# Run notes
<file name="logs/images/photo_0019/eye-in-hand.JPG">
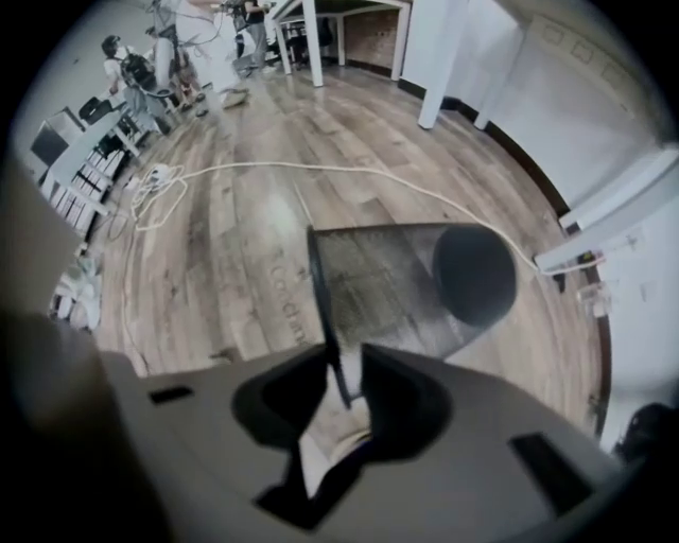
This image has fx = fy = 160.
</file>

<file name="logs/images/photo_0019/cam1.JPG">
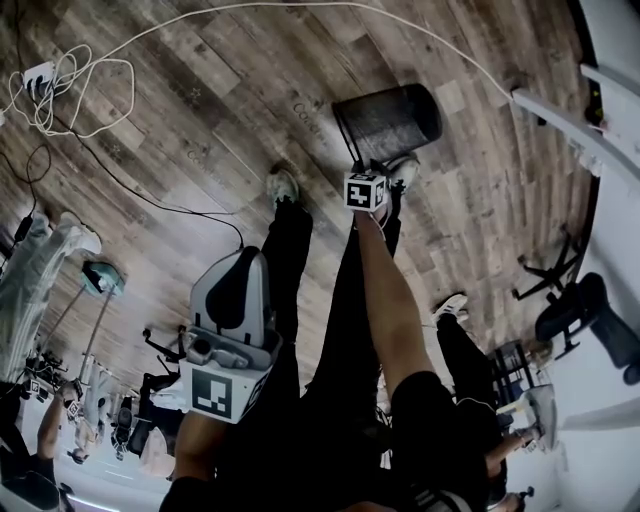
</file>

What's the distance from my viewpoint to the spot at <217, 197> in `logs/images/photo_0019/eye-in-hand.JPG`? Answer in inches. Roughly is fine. 17
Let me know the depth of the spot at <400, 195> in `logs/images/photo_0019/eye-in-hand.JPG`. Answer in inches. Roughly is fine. 16
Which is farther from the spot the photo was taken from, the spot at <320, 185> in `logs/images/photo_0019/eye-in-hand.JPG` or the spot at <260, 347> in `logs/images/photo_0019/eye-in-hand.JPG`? spot at <320, 185> in `logs/images/photo_0019/eye-in-hand.JPG`
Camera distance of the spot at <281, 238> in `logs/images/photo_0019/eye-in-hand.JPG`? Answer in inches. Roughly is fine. 15
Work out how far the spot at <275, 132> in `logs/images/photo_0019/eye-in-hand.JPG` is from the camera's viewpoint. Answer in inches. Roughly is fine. 22
